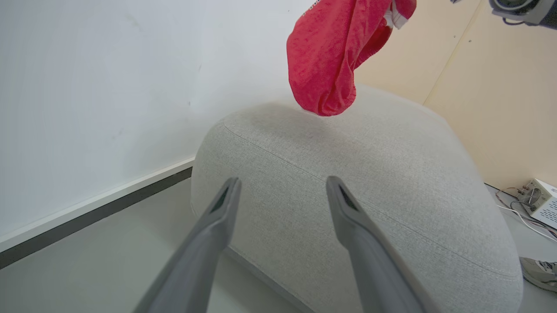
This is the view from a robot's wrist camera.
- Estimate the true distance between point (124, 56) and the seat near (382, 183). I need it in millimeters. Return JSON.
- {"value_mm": 509}
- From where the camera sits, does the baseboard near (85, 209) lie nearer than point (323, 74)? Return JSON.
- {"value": false}
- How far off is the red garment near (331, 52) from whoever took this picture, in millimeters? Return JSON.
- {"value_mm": 279}
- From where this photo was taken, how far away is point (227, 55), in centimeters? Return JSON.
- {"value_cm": 60.6}
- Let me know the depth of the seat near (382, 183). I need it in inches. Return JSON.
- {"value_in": 12.0}
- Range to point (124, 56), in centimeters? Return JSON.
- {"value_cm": 39.1}
